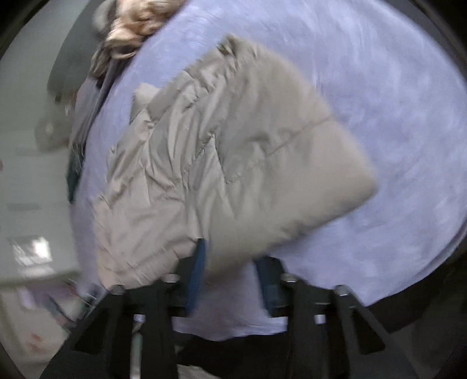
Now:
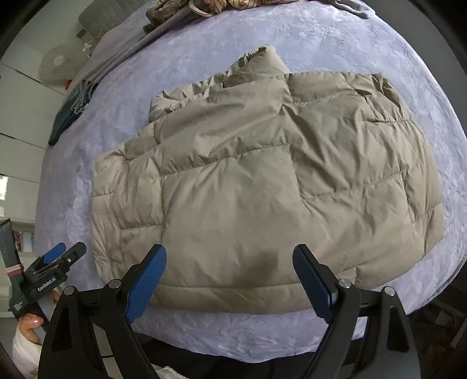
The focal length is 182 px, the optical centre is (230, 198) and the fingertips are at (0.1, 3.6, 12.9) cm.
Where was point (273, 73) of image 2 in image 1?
[141, 110]
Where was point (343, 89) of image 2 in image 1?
[183, 87]
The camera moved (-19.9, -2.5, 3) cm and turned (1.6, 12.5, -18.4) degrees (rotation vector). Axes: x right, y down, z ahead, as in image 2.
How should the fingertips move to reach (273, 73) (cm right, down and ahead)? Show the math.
Match in image 1: (141, 110)
Lens distortion: too large to triangulate
Estimated depth ≈ 19.6 cm
Right of the camera ≈ 5.7 cm
Down from the camera ≈ -16.6 cm
From the fingertips = (right, down, depth) − fingertips = (5.7, -16.6, 19.6) − (0.1, 3.6, 12.9) = (5.6, -20.2, 6.7) cm
If I closed now, would that point be between the fingertips? no
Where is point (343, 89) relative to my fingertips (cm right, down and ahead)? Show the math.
Match in image 1: (183, 87)
Lens distortion: too large to triangulate
Estimated depth ≈ 16.4 cm
Right of the camera ≈ 14.1 cm
Down from the camera ≈ -13.5 cm
From the fingertips = (right, down, depth) − fingertips = (14.1, -13.5, 16.4) − (0.1, 3.6, 12.9) = (14.0, -17.1, 3.5) cm
If I closed now, would that point be between the fingertips? no
